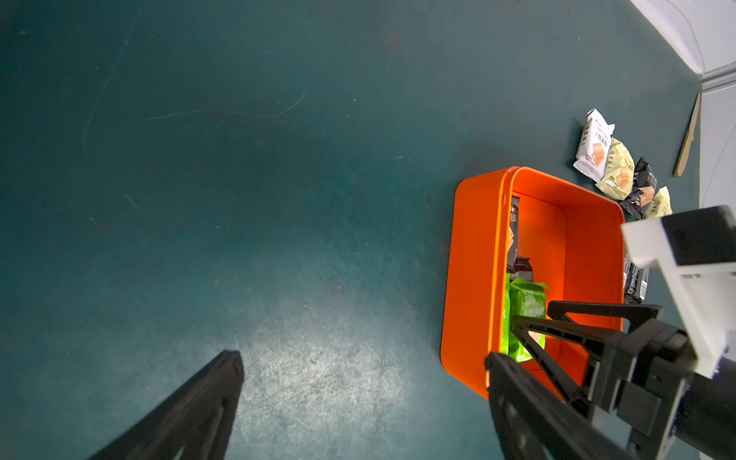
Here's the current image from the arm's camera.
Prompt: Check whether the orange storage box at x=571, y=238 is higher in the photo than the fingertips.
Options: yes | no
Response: yes

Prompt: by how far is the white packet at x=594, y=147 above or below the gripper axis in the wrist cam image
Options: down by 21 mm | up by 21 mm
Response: up by 21 mm

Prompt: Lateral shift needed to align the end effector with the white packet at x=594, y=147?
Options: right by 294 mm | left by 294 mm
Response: right by 294 mm

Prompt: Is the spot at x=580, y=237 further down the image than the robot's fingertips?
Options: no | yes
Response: no

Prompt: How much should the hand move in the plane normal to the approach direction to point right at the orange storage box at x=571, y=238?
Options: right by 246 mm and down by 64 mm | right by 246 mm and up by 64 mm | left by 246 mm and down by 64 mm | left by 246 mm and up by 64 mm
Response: right by 246 mm and down by 64 mm

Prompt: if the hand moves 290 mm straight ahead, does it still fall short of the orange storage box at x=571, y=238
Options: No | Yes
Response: No

